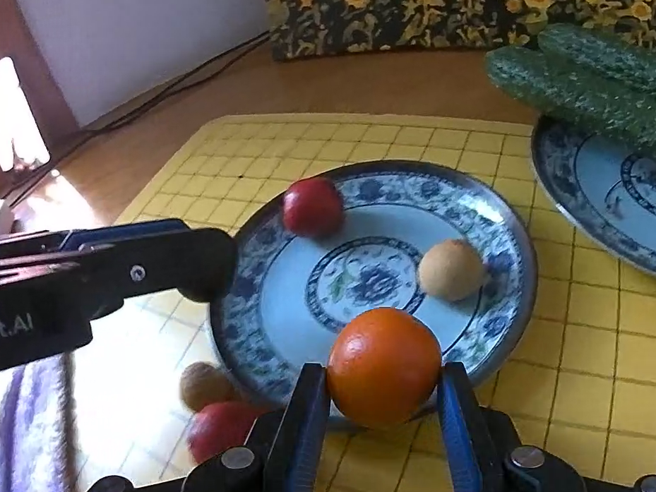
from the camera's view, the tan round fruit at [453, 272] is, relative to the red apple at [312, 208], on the right.
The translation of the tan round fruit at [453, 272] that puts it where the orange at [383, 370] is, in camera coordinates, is 2.7cm left, 2.4cm down and 6.0cm back.
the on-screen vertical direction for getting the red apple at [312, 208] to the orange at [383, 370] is down
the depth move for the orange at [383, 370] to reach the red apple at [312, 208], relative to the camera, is farther
